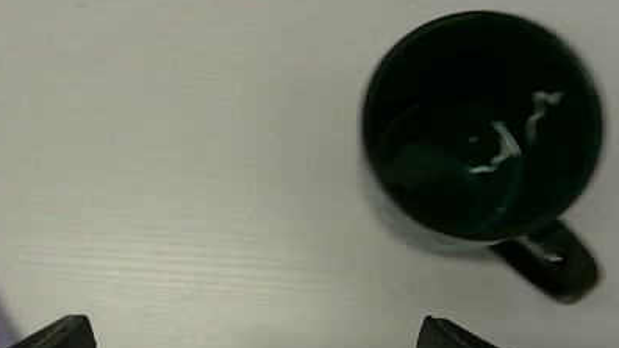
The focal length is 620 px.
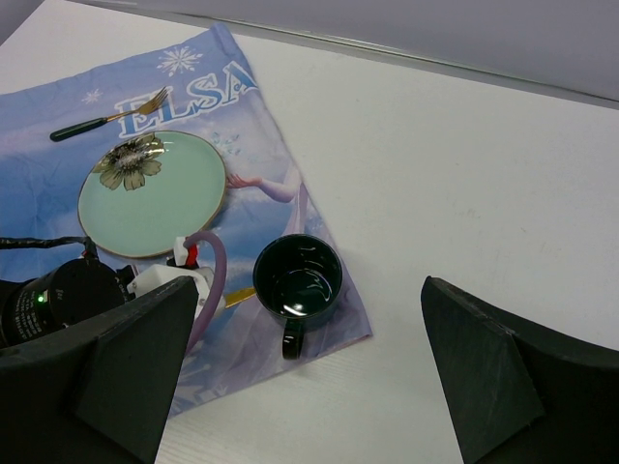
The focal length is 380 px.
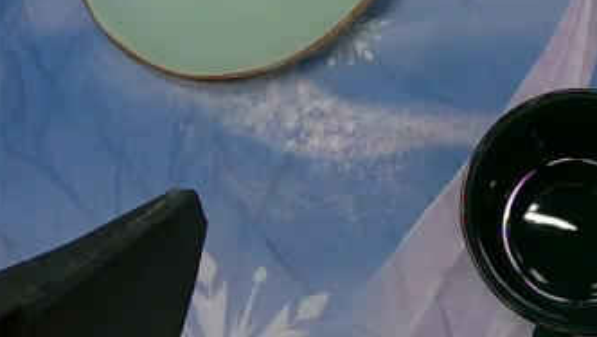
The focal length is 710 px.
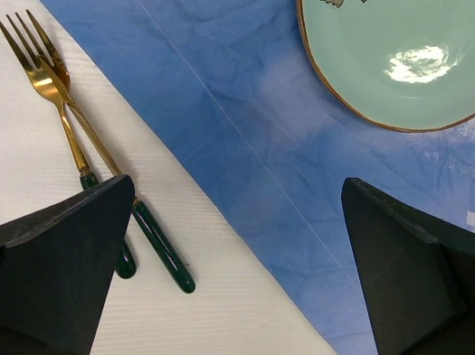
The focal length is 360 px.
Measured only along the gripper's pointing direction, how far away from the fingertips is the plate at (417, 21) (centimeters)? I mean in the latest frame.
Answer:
16.1 cm
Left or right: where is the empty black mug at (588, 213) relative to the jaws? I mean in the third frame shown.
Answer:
right
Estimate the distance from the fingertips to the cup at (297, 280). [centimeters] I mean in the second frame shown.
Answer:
29.9 cm
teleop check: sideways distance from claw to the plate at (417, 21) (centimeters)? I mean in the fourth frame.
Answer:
13.2 cm right
